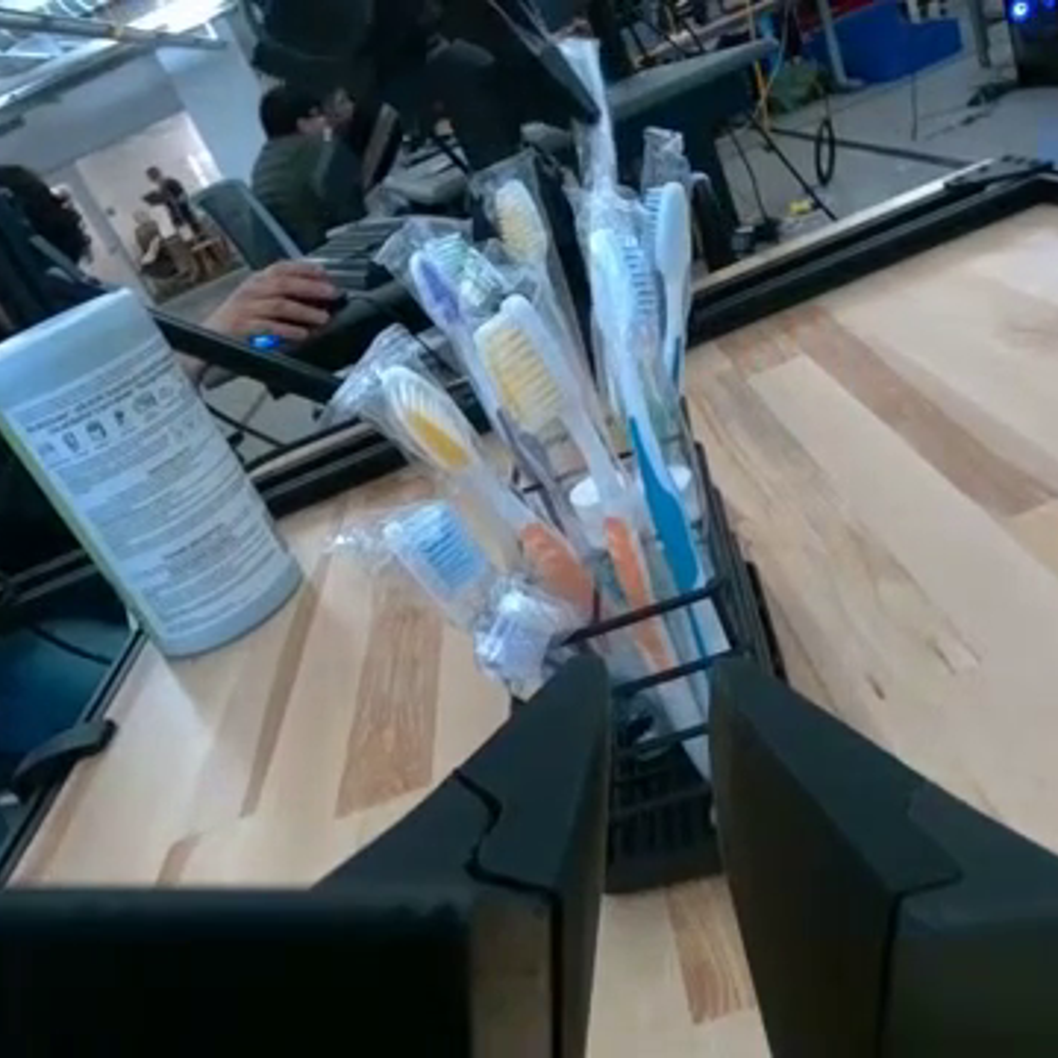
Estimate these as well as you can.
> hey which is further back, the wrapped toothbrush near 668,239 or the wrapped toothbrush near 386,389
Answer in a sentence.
The wrapped toothbrush near 668,239, it's more distant.
